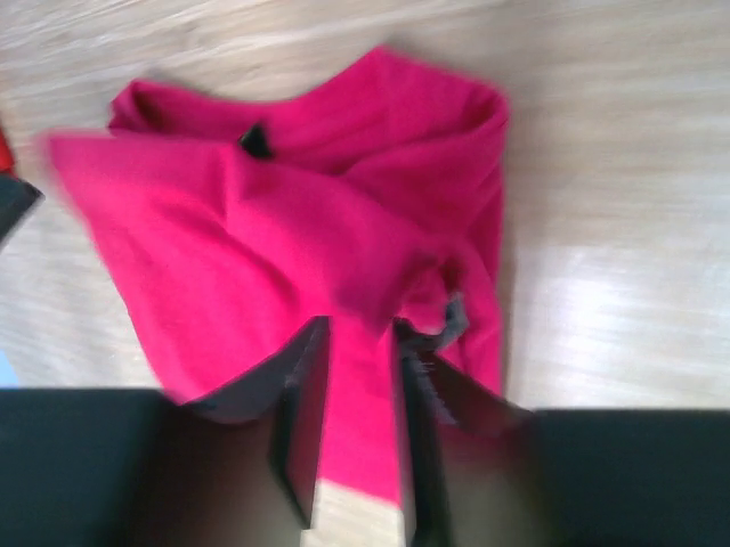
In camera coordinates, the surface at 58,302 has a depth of 42.1 cm.
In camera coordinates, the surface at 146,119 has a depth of 24.3 cm.
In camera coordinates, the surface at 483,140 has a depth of 15.7 cm.
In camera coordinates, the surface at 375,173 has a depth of 17.5 cm.
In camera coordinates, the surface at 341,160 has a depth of 19.0 cm.
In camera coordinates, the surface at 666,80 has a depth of 13.5 cm.
